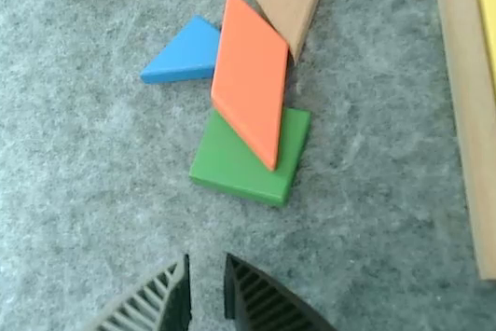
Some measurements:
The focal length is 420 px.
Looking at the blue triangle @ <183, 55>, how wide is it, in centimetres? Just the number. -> 2.6
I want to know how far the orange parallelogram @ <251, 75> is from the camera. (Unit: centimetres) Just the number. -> 14.1
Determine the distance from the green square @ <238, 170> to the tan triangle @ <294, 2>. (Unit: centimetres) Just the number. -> 6.5
